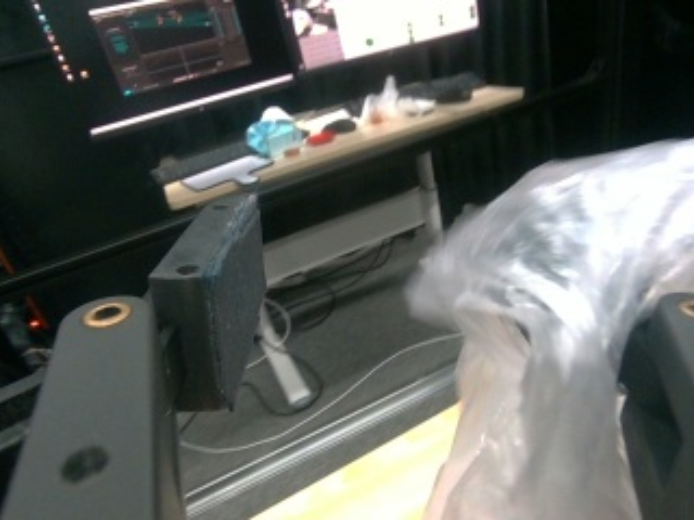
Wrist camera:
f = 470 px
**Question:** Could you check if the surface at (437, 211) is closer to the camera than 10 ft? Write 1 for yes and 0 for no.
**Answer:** 1

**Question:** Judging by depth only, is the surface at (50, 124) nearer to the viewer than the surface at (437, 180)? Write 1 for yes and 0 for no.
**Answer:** 1

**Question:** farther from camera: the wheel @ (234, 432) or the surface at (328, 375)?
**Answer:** Not in the image

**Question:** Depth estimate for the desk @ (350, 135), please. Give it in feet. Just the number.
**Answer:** 4.1

